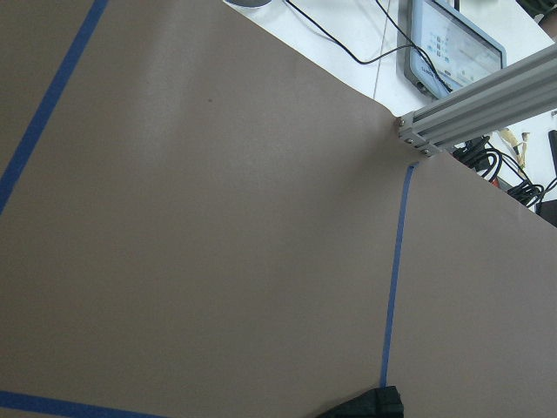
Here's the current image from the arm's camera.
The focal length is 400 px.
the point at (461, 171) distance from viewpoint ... 60.3 cm
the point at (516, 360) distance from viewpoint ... 58.6 cm
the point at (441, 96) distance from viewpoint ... 74.9 cm
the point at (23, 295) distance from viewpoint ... 28.6 cm
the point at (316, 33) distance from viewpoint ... 64.8 cm
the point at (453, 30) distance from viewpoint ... 82.0 cm
